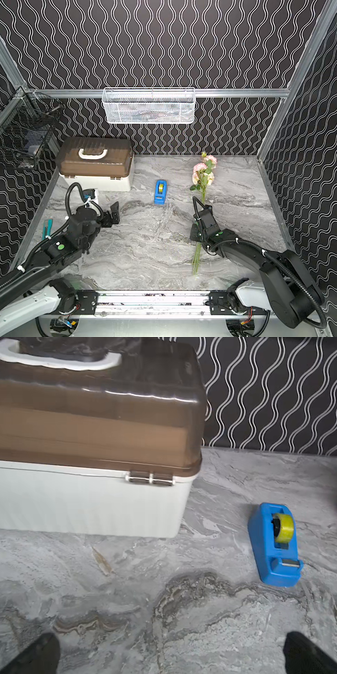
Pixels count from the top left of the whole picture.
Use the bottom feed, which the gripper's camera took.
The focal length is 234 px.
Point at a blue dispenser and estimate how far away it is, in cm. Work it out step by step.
Location: (274, 545)
Edges: (252, 549), (297, 541)
Size in the image = sqrt((297 - 252)**2 + (549 - 541)**2) = 46 px
Physical size ~ 6.7 cm
Depth = focal length * physical size / size in the image = 234 * 6.7 / 46 = 34.1 cm
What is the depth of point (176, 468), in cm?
26.3
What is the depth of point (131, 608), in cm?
30.0
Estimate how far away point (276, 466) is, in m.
0.545
